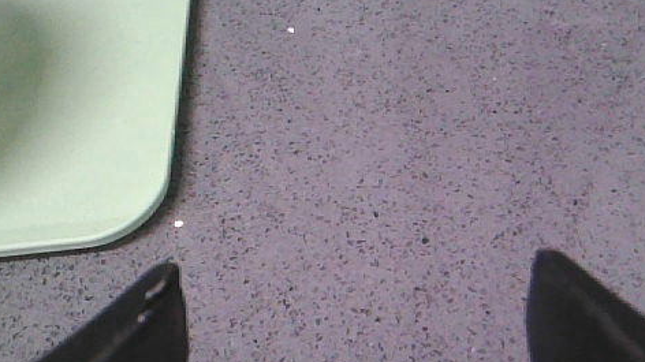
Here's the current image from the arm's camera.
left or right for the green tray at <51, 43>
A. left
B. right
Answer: A
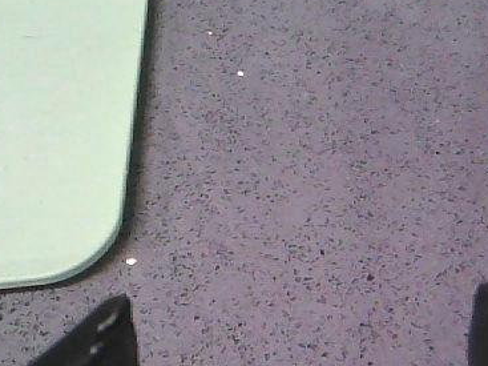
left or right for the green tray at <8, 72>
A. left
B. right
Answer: A
